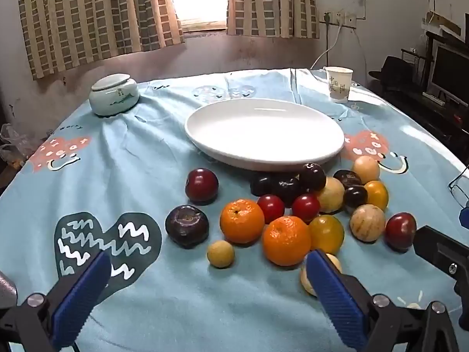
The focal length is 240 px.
Grasp planning: width of the small yellow fruit located at (221, 253)?
(1) 0.025 metres
(2) 0.047 metres
Answer:
(1) 0.025 metres
What depth would a depth sensor at the camera report for the small yellow fruit located at (221, 253)?
(1) 0.207 metres
(2) 0.308 metres
(3) 0.139 metres
Answer:
(1) 0.207 metres
Estimate the camera's range to the white oval plate.
(1) 0.227 metres
(2) 0.398 metres
(3) 0.699 metres
Answer:
(2) 0.398 metres
